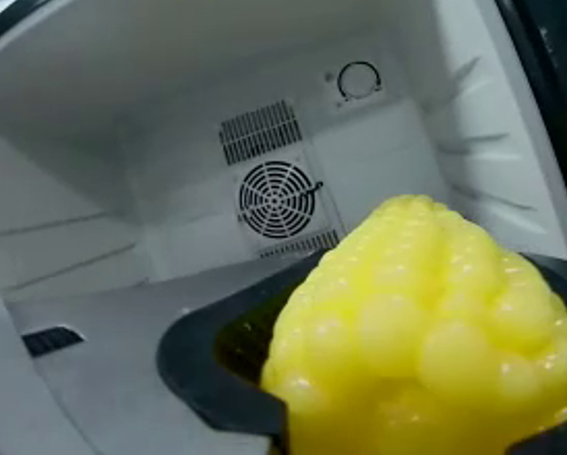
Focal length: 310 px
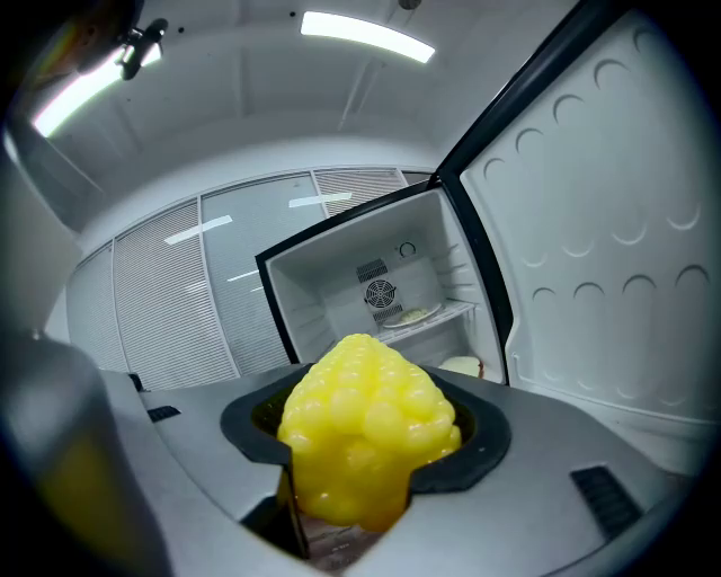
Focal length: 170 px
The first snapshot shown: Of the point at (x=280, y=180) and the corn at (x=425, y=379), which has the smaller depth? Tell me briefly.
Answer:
The corn at (x=425, y=379) is nearer.
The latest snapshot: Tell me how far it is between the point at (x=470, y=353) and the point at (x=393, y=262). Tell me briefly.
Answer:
Just about 32.8 centimetres.
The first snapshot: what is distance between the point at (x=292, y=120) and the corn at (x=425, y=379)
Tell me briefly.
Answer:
Estimated: 28.8 centimetres.
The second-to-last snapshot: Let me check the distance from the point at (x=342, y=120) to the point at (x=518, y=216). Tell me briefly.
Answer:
Approximately 20.9 centimetres.
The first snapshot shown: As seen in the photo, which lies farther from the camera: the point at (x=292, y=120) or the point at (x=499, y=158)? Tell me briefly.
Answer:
That's the point at (x=292, y=120).
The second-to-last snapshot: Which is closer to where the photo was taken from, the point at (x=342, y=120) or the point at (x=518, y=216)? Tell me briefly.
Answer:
I'd say the point at (x=518, y=216).
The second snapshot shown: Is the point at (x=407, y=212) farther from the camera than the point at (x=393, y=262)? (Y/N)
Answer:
N
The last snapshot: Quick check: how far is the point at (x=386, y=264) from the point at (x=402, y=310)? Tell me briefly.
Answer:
Looks like 14.1 centimetres.
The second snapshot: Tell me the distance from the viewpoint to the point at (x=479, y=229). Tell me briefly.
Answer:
21.2 centimetres, roughly.
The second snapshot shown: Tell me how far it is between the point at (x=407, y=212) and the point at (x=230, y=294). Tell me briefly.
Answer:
approx 133.2 centimetres
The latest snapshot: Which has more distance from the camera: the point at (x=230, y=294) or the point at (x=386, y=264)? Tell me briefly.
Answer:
the point at (x=230, y=294)
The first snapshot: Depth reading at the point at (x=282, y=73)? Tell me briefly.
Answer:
About 31.1 centimetres from the camera.
